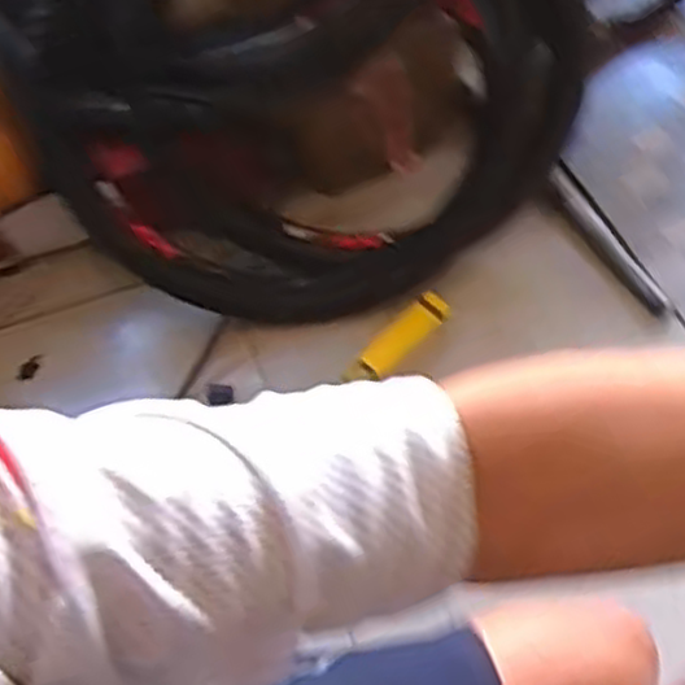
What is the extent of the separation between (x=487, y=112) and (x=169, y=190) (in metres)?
0.516

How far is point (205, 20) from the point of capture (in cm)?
127.0

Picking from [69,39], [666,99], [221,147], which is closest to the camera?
[69,39]

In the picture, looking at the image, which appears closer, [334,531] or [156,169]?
[334,531]

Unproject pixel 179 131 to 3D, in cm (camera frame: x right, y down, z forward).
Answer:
(-24.3, -32.3, 141.7)

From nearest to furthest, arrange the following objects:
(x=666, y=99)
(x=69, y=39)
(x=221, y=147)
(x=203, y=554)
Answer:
1. (x=203, y=554)
2. (x=69, y=39)
3. (x=221, y=147)
4. (x=666, y=99)

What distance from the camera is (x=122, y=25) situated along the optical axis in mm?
1251

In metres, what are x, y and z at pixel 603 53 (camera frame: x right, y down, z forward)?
(0.499, -0.553, 1.672)

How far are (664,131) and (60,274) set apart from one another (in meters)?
1.081

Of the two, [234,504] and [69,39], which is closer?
[234,504]

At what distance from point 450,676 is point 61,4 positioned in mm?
983

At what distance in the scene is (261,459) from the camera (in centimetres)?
30.7

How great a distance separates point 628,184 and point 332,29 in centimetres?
55.7

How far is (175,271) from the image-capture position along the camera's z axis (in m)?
1.414

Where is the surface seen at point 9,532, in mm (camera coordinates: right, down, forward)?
(-84, 47, 261)

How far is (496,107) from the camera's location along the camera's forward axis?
130.1 centimetres

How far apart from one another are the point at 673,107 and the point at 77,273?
1.098m

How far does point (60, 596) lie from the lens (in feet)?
0.841

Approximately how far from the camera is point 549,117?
1.307m

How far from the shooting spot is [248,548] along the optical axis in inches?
11.34

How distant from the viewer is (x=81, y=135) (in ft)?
4.597

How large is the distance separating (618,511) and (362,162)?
3.859 ft
